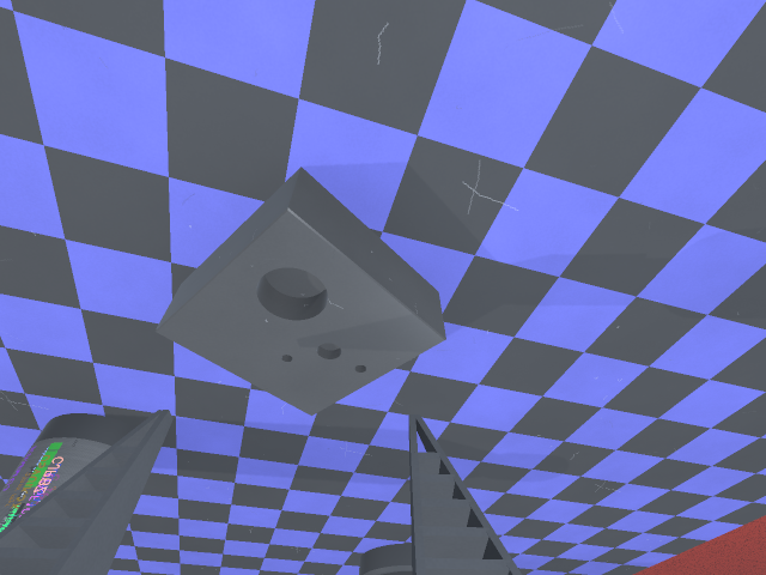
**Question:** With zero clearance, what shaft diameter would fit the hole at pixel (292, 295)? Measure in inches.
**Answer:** approx. 1.0 inches

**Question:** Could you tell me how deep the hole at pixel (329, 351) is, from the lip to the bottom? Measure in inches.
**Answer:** approx. 0.2 inches

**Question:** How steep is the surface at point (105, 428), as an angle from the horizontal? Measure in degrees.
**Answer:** approx. 90°

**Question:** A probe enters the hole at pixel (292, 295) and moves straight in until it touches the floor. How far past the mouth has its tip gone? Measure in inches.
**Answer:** approx. 0.5 inches

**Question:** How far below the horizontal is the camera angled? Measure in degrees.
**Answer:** approx. 49°

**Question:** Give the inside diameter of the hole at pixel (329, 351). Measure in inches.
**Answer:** approx. 0.4 inches

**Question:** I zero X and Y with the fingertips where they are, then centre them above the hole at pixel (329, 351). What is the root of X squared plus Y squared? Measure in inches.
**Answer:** approx. 0.4 inches

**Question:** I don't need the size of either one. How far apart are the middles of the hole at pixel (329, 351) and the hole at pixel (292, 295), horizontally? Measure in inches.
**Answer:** approx. 1.2 inches

